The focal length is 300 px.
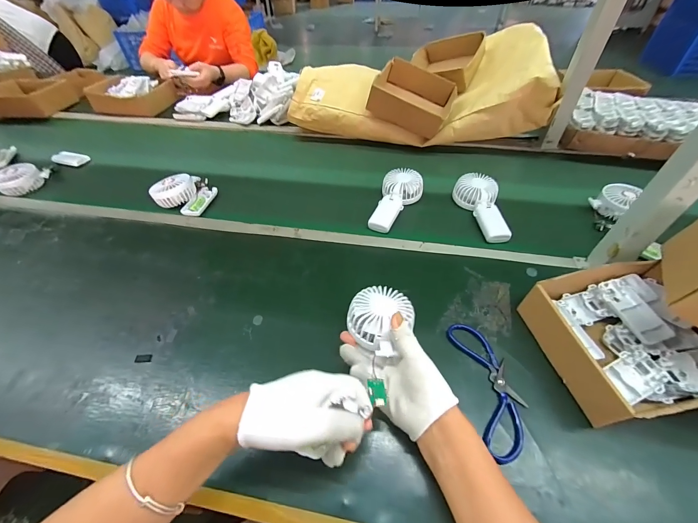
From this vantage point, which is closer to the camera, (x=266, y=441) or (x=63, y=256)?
(x=266, y=441)

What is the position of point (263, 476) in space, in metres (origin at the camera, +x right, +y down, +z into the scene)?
(-0.119, 0.300, 0.422)

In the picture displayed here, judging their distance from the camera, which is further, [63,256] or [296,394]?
[63,256]

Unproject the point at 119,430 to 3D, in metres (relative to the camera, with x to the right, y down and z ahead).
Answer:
(-0.289, 0.212, 0.379)

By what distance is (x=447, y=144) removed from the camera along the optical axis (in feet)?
2.581

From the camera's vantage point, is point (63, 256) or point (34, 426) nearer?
point (34, 426)

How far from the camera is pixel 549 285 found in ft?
1.404

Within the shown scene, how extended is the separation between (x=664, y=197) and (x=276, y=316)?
55.6 cm

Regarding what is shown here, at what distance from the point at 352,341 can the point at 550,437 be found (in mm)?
262

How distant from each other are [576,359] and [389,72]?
846 mm

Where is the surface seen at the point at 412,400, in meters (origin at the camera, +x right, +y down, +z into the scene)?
(0.070, 0.153, 0.333)

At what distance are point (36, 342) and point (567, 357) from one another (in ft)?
2.470

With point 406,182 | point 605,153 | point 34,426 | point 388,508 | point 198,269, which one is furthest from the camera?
point 605,153

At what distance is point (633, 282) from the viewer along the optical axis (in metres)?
0.451

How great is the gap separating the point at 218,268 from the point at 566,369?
550 mm

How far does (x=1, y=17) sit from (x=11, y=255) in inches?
58.08

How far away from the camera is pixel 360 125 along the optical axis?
0.807 m

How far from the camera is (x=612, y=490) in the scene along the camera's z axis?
0.327 meters

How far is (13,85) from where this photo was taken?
103.3 centimetres

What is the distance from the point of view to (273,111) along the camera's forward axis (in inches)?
35.32

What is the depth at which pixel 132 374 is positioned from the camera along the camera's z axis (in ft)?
1.388

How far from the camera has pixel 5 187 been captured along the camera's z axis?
0.692m

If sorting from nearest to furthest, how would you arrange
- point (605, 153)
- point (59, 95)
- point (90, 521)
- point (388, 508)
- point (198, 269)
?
point (90, 521), point (388, 508), point (198, 269), point (605, 153), point (59, 95)
